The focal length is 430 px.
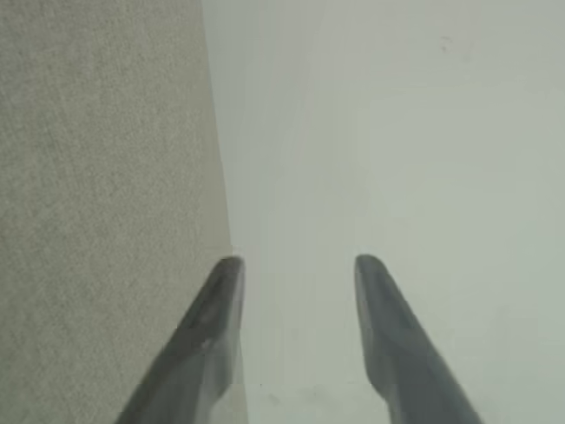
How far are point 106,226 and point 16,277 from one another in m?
0.053

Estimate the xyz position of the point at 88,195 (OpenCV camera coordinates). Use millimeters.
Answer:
(-85, -7, 192)

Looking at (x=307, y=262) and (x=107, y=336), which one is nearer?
(x=107, y=336)

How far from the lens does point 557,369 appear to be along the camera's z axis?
68.0cm

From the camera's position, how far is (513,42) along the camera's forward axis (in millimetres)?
519

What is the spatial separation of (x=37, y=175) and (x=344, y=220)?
21.33 inches

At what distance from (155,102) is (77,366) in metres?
0.143

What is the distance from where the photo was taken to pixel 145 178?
0.783 feet

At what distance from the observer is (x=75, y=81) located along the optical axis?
0.595 ft

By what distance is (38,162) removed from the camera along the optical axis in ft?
0.539

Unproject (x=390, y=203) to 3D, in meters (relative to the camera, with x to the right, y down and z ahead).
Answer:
(0.166, -0.013, 0.646)

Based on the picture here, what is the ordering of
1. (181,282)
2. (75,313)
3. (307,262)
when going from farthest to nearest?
1. (307,262)
2. (181,282)
3. (75,313)

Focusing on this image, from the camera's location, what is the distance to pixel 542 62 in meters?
0.523

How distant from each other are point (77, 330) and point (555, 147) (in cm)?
62.2

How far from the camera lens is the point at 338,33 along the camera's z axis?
54.6cm

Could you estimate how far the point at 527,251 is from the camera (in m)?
0.638

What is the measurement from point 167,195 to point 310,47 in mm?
373

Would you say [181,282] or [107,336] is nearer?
[107,336]

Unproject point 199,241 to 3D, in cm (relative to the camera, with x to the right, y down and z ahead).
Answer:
(-6.2, 2.2, 32.3)

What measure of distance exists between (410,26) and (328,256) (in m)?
0.363

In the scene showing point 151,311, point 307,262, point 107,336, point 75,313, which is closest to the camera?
point 75,313

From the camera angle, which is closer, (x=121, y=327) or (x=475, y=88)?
(x=121, y=327)

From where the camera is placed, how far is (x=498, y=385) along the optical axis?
2.309 feet
